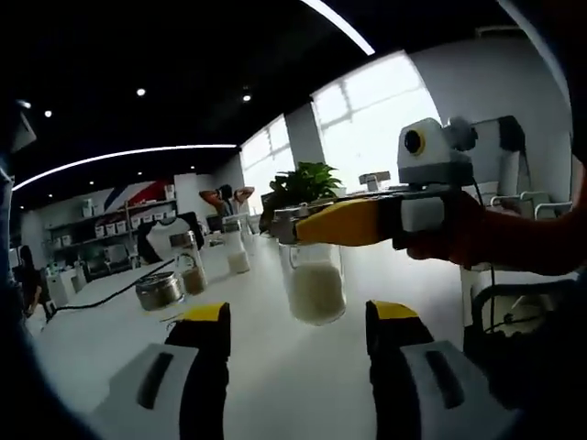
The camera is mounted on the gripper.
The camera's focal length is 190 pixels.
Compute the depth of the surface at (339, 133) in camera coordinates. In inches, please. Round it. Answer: about 100 in
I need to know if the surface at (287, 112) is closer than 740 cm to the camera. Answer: yes
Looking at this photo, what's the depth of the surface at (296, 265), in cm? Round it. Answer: about 12 cm
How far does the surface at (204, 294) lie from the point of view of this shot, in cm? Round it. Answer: about 31 cm
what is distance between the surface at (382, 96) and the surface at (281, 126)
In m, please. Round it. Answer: about 1.94 m
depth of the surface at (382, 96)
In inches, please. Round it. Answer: about 78 in
